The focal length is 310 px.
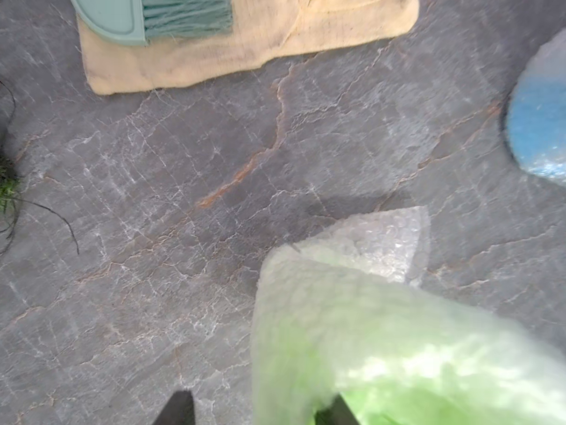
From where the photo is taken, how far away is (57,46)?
226 millimetres

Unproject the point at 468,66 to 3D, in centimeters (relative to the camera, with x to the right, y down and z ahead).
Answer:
(13.9, -10.3, 26.3)

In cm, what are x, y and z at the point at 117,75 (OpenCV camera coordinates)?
(-12.0, -9.2, 21.9)

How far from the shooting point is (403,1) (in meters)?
0.240

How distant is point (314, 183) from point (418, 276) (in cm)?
10.8

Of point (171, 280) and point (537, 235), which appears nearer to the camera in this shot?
point (171, 280)

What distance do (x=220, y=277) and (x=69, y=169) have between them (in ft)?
0.462

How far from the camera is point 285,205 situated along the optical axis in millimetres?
249

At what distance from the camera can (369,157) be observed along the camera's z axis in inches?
10.06

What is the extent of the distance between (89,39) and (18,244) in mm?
156

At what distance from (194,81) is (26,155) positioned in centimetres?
14.1

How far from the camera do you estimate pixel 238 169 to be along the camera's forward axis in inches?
9.59

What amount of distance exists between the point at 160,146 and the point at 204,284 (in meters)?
0.106

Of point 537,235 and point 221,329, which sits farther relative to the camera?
point 537,235

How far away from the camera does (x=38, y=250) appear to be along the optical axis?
0.743 feet

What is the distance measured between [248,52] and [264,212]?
0.111 metres

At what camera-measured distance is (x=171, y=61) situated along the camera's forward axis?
0.225m

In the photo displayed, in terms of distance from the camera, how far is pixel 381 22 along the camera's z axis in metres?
0.242

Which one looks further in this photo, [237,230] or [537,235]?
[537,235]

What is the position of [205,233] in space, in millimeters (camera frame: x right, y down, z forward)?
(-62, 16, 242)

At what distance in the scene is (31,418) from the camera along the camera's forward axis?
228 millimetres
